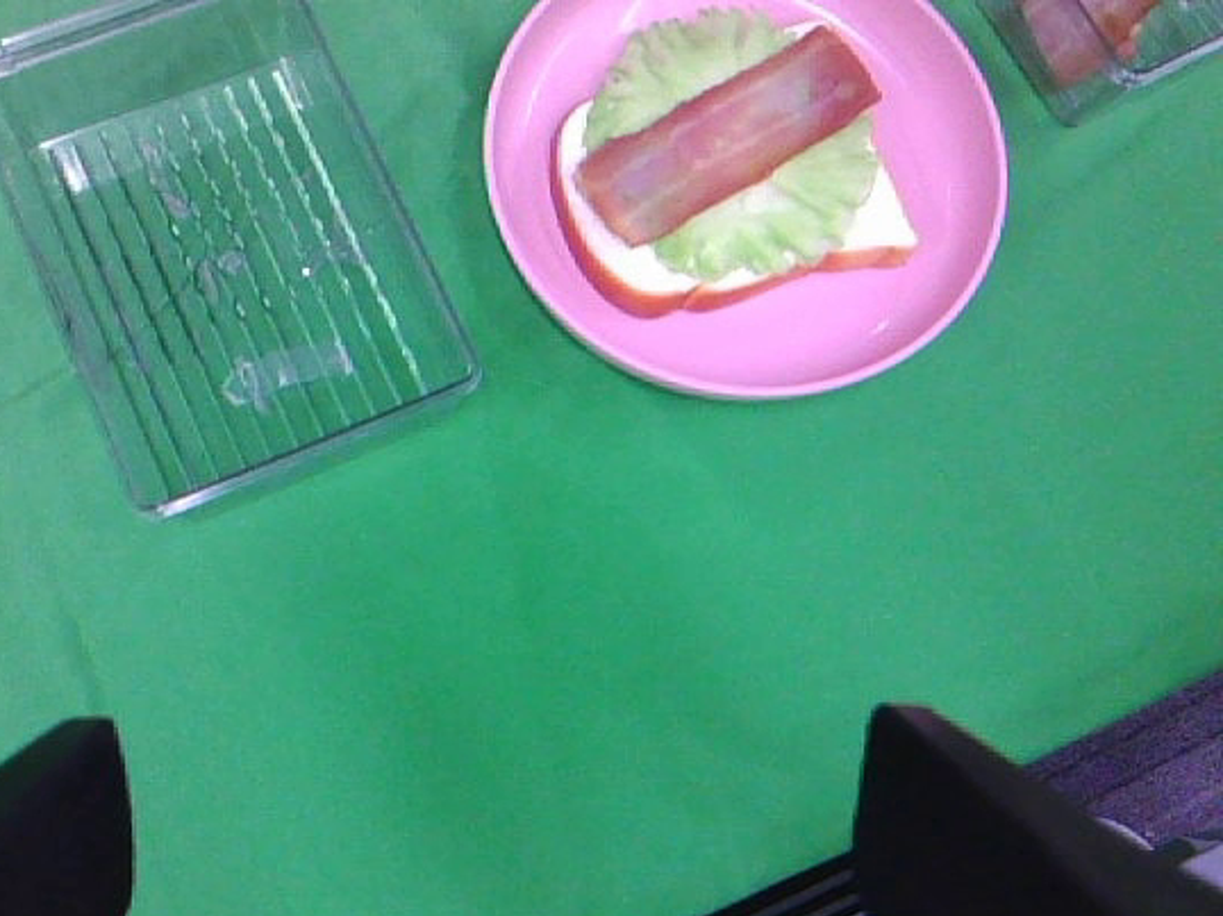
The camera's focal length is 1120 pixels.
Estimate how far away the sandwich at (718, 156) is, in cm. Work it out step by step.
Actual size ≈ 13.2 cm
Edge pixels: (553, 195), (871, 121)
Size in pixels = √((871 - 553)² + (195 - 121)²) = 326 px
Depth = focal length × actual size / size in pixels = 1120 × 13.2 / 326 = 45.3 cm
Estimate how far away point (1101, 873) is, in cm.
8.4
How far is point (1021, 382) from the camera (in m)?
0.469
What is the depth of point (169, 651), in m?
0.426
